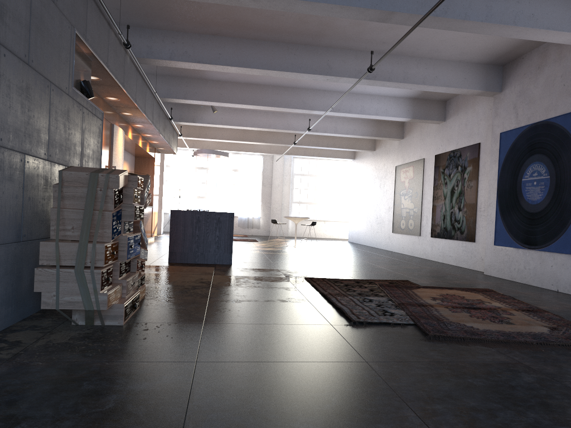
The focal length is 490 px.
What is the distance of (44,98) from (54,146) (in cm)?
48

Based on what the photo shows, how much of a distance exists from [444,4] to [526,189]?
3.73 m

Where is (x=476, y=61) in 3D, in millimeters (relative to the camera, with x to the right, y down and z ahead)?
(3137, -3017, 9124)

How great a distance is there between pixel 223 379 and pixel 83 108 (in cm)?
392

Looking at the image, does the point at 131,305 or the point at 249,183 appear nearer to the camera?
the point at 131,305

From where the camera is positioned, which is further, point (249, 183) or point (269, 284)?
point (249, 183)

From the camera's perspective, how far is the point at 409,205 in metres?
14.3

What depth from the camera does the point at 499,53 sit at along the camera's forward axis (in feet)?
28.3

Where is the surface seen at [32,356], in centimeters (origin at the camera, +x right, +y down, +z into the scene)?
(-168, 81, 303)

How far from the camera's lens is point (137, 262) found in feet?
15.9

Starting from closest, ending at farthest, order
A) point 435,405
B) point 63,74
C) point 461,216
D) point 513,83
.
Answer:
1. point 435,405
2. point 63,74
3. point 513,83
4. point 461,216

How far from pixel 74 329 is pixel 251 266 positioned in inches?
209

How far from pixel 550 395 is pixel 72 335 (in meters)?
3.17

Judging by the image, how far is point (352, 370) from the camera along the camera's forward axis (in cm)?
307

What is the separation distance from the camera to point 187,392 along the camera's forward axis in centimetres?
256

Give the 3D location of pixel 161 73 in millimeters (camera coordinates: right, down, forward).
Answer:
(-3210, -3351, 10914)

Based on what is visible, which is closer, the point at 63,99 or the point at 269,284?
the point at 63,99

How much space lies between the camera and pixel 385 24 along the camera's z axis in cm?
760

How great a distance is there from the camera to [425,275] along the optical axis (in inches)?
348

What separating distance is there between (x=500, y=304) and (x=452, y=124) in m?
7.00

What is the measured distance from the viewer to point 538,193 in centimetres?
803

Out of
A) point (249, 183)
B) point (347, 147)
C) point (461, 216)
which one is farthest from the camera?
point (249, 183)

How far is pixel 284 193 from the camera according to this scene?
75.6ft
